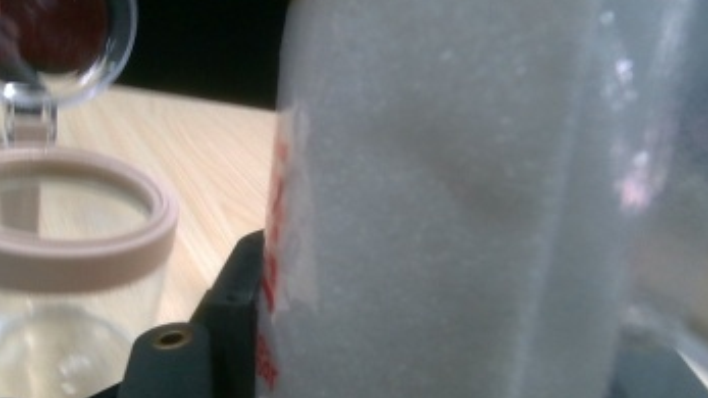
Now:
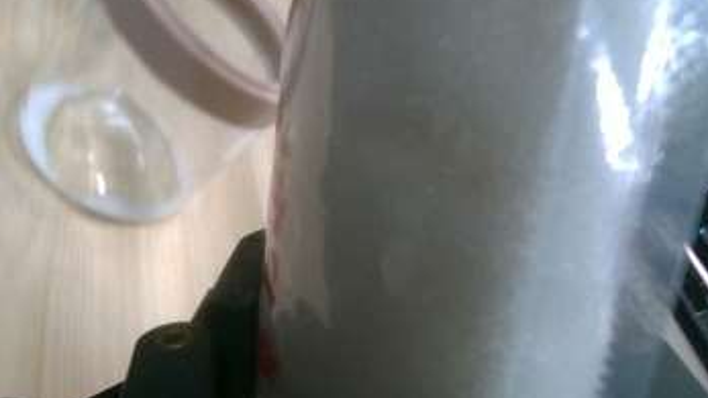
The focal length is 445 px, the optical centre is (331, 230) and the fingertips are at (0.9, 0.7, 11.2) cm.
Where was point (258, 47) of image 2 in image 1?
[137, 206]
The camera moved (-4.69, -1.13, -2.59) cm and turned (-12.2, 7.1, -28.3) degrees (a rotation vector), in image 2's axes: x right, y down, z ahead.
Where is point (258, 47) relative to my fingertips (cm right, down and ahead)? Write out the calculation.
Same point in image 1: (137, 206)
Lens distortion: small
Without the rotation = (137, 206) rotated by (12.2, -7.1, 28.3) degrees = (120, -9)
Shift in x = 120 − 258 = -138 px
Pixels from centre = 120 − 331 = -211 px
Depth = (focal length × move right − pixels from centre × move ahead) ÷ shift = (445 × (-4.69) − (-211) × (-2.59)) ÷ (-138) = (-2087.05 − 546.49) ÷ (-138) = -2633.54 ÷ (-138) = 19.1 cm
Right of the camera = (x − centre x) × depth ÷ focal length = (258 − 331) × 19.1 ÷ 445 = -3.1 cm
Down from the camera = (y − centre y) × depth ÷ focal length = (47 − 230) × 19.1 ÷ 445 = -7.9 cm
From the fingertips = (right, down, depth) − fingertips = (-3.1, -7.9, 19.1) − (0.9, 0.7, 11.2) = (-4.0, -8.6, 7.9) cm
Between the fingers? no
